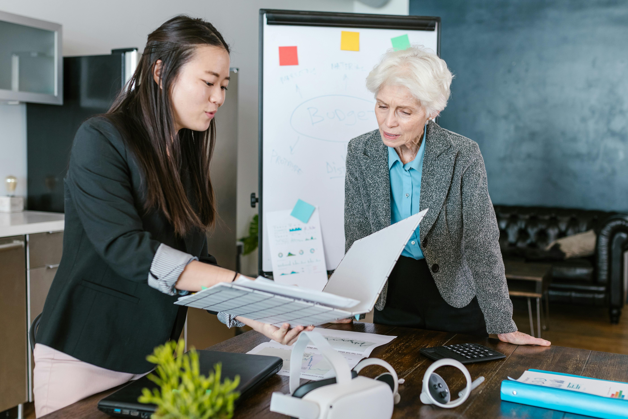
- Depth-wise, which is further back, the calculator or the white binder?
[a] the calculator [b] the white binder
- [a] the calculator
- Give me the range from the camera to the point at (148, 119).
[a] 0.31 metres [b] 0.52 metres [c] 1.50 metres [d] 0.89 metres
- [c] 1.50 metres
- What's the distance between the white binder at (312, 303) and the calculator at (463, 353)?
[a] 0.35 metres [b] 0.16 metres [c] 0.51 metres [d] 0.24 metres
- [c] 0.51 metres
- How much distance separates the camera from the point at (170, 195)?
[a] 3.16 metres [b] 1.50 metres
- [b] 1.50 metres
- depth from camera for the point at (195, 52)
[a] 1.49 metres [b] 0.91 metres
- [a] 1.49 metres
